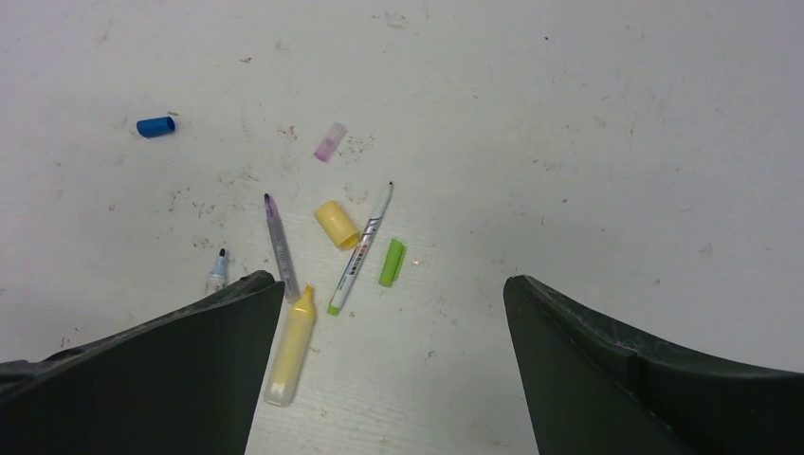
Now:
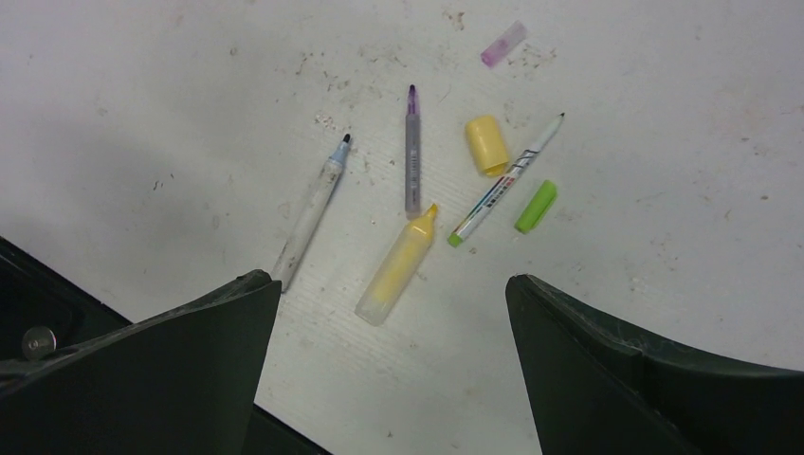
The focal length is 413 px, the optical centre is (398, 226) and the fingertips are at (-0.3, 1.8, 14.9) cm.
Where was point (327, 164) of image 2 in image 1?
[210, 279]
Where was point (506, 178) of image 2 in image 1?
[359, 246]
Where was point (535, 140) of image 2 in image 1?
[375, 209]
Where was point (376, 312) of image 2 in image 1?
[284, 394]
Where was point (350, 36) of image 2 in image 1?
[207, 169]
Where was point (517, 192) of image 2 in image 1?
[373, 255]
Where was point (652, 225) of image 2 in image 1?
[488, 248]
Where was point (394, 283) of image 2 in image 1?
[292, 363]
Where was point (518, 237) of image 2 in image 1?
[385, 291]
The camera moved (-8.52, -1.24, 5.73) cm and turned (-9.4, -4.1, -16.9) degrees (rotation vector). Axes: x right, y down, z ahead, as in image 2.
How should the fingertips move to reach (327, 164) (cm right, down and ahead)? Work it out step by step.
Same point in image 1: (210, 279)
Lens distortion: small
Corrected for the turn = (210, 279) rotated by (9.4, 4.1, 16.9) degrees = (247, 160)
Parallax in x = 247 - 327 = -80 px
Pixels from centre = 247 - 398 = -151 px
Depth = (focal length * move right - pixels from centre * move ahead) / parallax = (413 * (-8.52) - (-151) * 5.73) / (-80) = (-3518.76 - (-865.23)) / (-80) = -2653.53 / (-80) = 33.2 cm
Right of the camera = (x - centre x) * depth / focal length = (327 - 398) * 33.2 / 413 = -5.7 cm
Down from the camera = (y - centre y) * depth / focal length = (164 - 226) * 33.2 / 413 = -5.0 cm
Offset = (right, down, depth) - fingertips = (-5.7, -5.0, 33.2) - (-0.3, 1.8, 14.9) = (-5.4, -6.8, 18.3) cm
Would the fingertips close on that exact spot? no
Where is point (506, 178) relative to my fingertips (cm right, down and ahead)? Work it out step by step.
Same point in image 1: (359, 246)
Lens distortion: small
Corrected for the turn = (359, 246) rotated by (9.4, 4.1, 16.9) degrees = (394, 171)
Parallax in x = 394 - 506 = -112 px
Pixels from centre = 394 - 398 = -4 px
Depth = (focal length * move right - pixels from centre * move ahead) / parallax = (413 * (-8.52) - (-4) * 5.73) / (-112) = (-3518.76 - (-22.92)) / (-112) = -3495.84 / (-112) = 31.2 cm
Right of the camera = (x - centre x) * depth / focal length = (506 - 398) * 31.2 / 413 = 8.2 cm
Down from the camera = (y - centre y) * depth / focal length = (178 - 226) * 31.2 / 413 = -3.6 cm
Offset = (right, down, depth) - fingertips = (8.2, -3.6, 31.2) - (-0.3, 1.8, 14.9) = (8.5, -5.4, 16.3) cm
Would the fingertips close on that exact spot? no
